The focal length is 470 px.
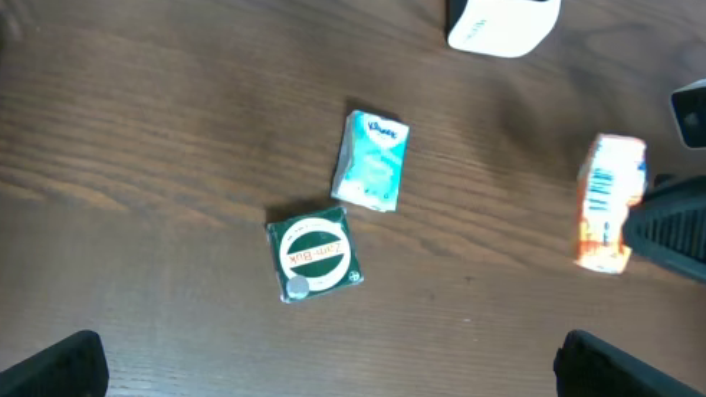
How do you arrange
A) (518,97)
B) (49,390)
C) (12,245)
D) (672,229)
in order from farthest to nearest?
1. (518,97)
2. (12,245)
3. (672,229)
4. (49,390)

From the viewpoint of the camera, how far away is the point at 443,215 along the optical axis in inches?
16.76

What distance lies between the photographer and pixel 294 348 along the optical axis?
14.54 inches

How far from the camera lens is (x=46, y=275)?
329mm

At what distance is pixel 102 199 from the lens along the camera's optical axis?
1.145 feet

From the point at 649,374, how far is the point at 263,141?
1.141 feet

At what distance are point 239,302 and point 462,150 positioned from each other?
24.3 centimetres

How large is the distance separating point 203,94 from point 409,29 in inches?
8.08

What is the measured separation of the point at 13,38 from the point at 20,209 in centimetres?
13.8

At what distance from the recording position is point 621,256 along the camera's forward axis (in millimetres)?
276

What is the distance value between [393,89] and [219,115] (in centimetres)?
16.0

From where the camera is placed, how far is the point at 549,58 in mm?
492

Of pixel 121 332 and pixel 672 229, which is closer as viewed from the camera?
pixel 672 229

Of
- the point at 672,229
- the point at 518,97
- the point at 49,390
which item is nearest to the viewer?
the point at 49,390

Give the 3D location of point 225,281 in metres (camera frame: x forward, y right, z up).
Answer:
(0.364, -0.101, -0.065)

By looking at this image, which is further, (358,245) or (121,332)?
(358,245)

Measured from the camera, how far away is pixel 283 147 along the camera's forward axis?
39.6cm

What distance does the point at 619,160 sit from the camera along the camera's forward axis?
0.26m

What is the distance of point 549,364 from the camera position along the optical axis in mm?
428

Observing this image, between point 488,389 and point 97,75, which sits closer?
point 97,75

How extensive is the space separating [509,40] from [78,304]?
43.1 centimetres

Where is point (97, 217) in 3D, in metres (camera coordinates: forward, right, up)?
(0.346, -0.196, -0.015)

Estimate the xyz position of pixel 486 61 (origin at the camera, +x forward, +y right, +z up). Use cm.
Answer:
(46.9, 13.2, 13.7)
